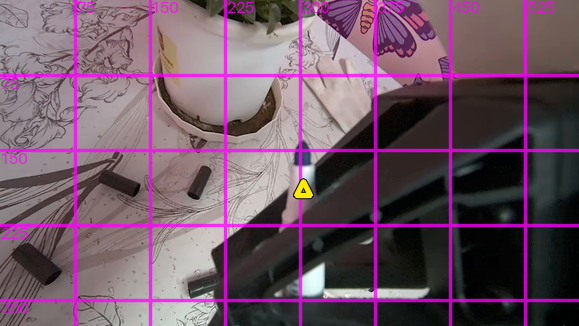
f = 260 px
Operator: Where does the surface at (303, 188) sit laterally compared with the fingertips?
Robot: 9 mm to the right.
